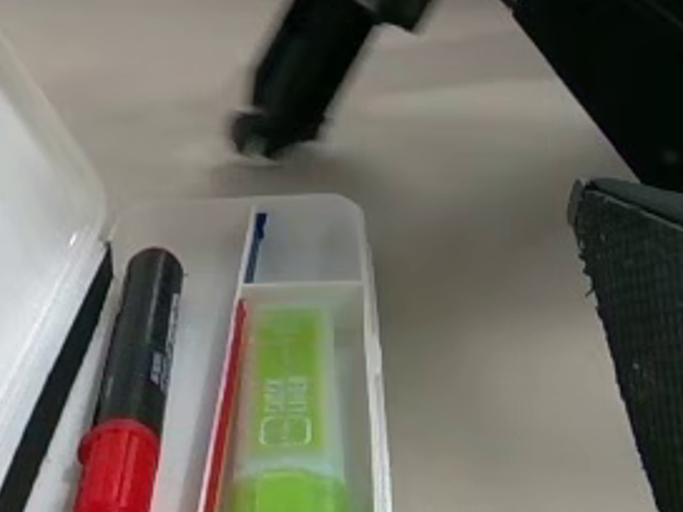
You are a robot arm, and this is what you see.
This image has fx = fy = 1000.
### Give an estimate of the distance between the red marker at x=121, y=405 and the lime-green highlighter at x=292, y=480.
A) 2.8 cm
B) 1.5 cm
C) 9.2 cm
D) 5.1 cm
D) 5.1 cm

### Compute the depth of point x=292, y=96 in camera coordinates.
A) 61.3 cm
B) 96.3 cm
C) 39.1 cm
C) 39.1 cm

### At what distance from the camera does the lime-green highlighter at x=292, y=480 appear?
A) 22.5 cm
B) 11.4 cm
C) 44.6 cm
A) 22.5 cm

